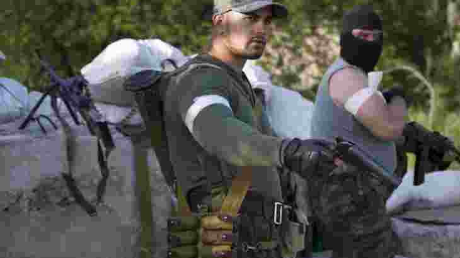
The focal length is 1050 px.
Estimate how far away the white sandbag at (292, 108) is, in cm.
536.3
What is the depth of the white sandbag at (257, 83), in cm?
543.8
